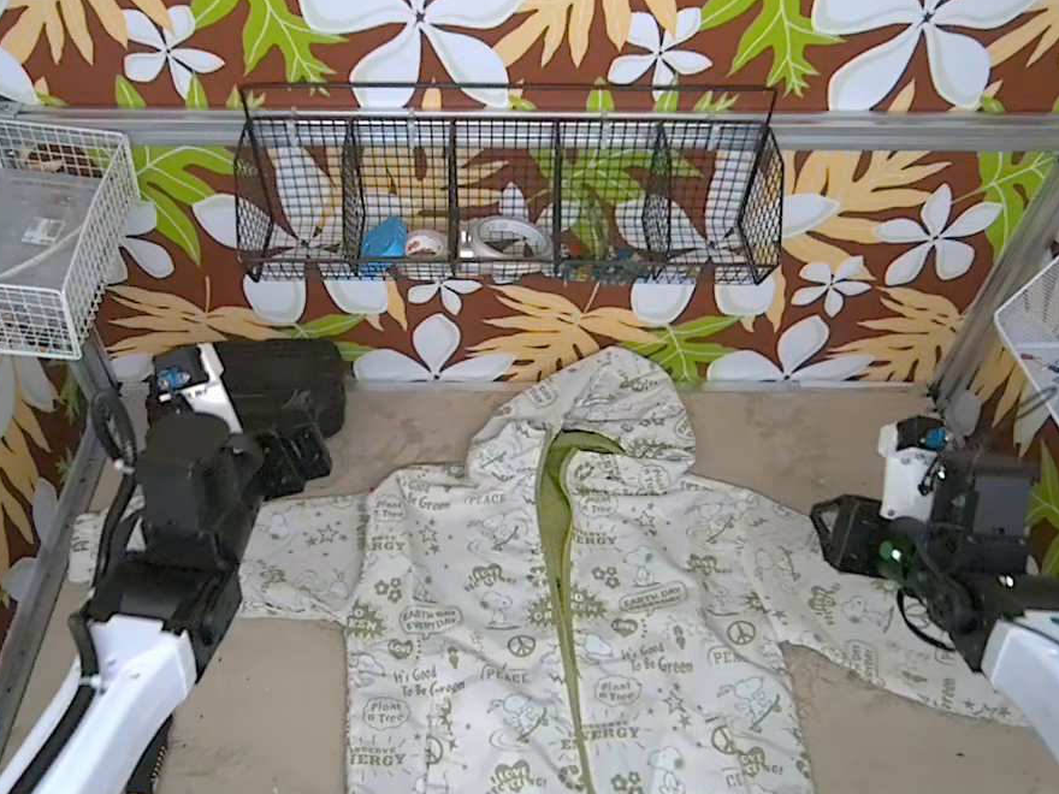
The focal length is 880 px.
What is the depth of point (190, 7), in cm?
87.0
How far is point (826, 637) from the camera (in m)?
0.98
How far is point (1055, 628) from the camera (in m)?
0.57
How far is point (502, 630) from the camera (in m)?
0.99
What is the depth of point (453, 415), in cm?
120.6
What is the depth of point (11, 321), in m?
0.80
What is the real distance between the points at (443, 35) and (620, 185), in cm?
25.0
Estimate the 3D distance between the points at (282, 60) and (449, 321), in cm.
39.1
